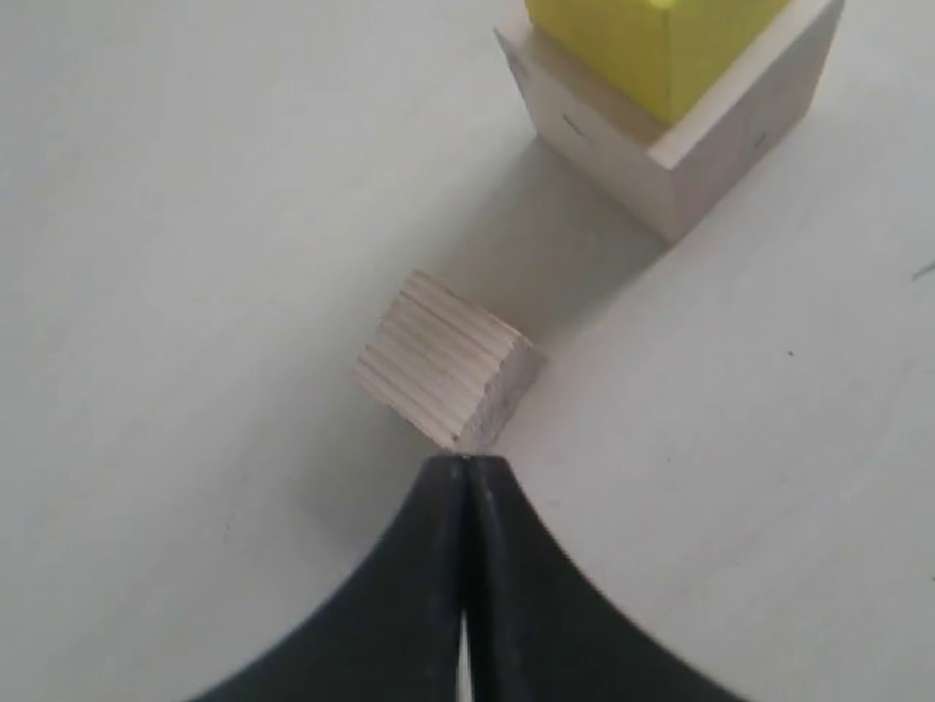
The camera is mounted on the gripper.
(1) If the camera were pointing due south, would the small pale wood cube at (443, 361) be west or east of the yellow cube at (663, 51)?
Solution: East.
(2) Starting at the small pale wood cube at (443, 361) and applying the offset to the yellow cube at (663, 51) twice, on which side of the yellow cube at (663, 51) do you land, left or right?
Solution: Right.
